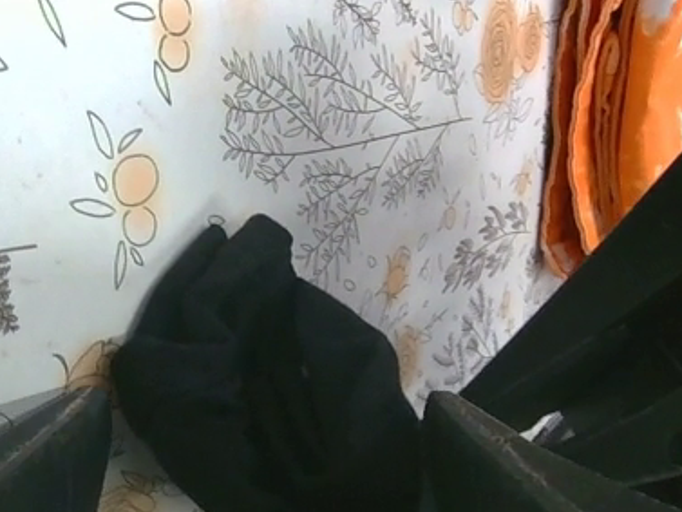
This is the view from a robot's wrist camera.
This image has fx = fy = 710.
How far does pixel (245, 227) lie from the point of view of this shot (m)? Around 0.180 meters
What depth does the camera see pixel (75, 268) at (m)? Around 0.138 meters
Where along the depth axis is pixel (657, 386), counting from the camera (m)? Around 0.192 meters
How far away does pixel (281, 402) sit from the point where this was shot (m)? Around 0.146 meters
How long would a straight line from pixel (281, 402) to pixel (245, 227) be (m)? Around 0.052 meters
